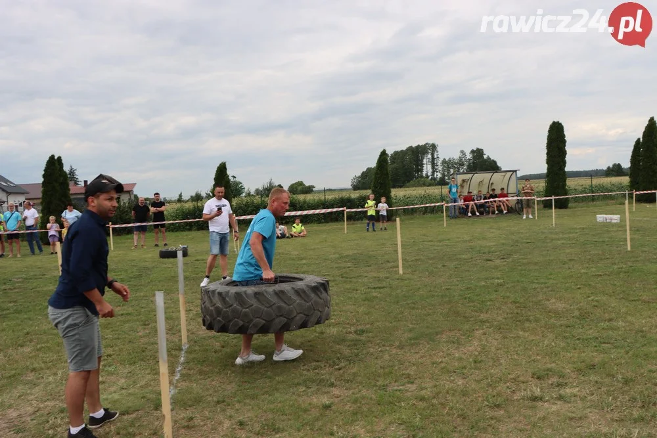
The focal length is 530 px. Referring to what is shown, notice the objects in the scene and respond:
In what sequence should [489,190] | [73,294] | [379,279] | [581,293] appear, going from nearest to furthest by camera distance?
[73,294] → [581,293] → [379,279] → [489,190]

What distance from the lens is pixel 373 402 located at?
4102mm

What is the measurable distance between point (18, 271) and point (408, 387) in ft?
40.4

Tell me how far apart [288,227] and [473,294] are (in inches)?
813

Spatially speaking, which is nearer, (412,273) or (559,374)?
(559,374)

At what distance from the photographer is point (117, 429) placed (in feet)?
12.7

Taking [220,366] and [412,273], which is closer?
[220,366]

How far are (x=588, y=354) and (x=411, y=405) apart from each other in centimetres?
198

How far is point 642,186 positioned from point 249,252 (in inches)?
1307

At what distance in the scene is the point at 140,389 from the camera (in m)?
4.67

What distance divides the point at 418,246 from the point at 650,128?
25114 millimetres

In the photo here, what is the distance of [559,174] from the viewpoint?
101 feet

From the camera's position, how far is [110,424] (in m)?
3.95

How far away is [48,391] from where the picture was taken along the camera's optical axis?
4.73 m

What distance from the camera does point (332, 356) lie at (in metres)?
5.36

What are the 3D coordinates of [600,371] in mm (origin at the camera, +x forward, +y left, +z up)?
(4453, -2278, -1278)

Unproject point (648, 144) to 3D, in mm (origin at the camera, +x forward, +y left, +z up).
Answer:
(31719, -19128, 4473)

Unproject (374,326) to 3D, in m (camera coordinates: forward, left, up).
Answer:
(6.38, -0.55, -1.29)

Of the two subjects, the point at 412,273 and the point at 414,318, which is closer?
the point at 414,318

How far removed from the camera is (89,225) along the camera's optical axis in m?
3.61

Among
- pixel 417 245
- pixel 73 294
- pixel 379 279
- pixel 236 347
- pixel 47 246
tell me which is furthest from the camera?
pixel 47 246

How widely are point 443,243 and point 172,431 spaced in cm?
1215

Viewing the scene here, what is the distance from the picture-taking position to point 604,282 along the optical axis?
805cm
